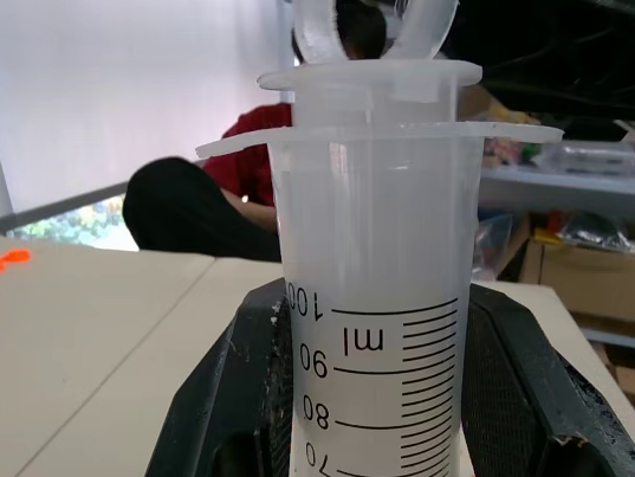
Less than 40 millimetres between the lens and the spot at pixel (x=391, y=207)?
No.
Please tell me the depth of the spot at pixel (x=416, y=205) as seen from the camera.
72 millimetres.
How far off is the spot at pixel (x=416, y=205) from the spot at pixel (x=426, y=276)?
12 millimetres.
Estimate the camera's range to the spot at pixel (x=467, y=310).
84 millimetres.
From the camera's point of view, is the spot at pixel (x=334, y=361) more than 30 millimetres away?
Yes.
